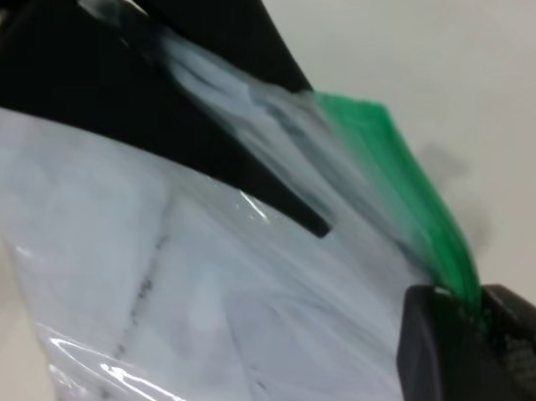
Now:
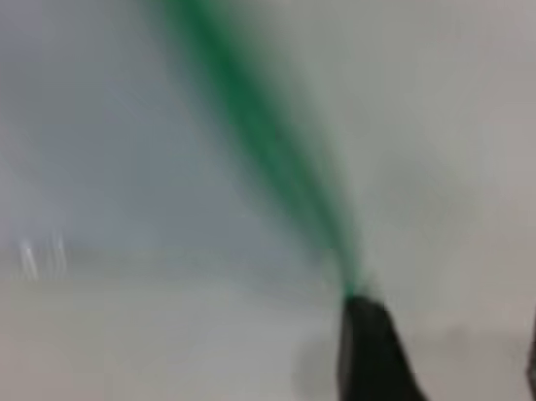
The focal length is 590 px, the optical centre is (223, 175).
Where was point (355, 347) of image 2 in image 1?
on the gripper
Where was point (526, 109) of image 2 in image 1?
out of view
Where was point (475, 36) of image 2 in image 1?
out of view
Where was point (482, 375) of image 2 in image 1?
out of view
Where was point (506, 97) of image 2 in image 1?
out of view
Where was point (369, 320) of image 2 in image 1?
on the gripper
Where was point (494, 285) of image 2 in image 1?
out of view
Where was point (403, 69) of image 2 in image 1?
out of view
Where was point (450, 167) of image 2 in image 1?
out of view
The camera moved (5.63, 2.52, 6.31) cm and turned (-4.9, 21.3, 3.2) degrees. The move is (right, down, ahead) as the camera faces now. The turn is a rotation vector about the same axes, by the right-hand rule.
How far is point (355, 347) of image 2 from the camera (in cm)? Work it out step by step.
Match in image 1: it moves with the camera, so can't triangulate
Estimated depth ~ 10.3 cm
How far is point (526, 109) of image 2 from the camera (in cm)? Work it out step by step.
Match in image 1: out of view, so can't triangulate
Estimated depth ~ 22.5 cm
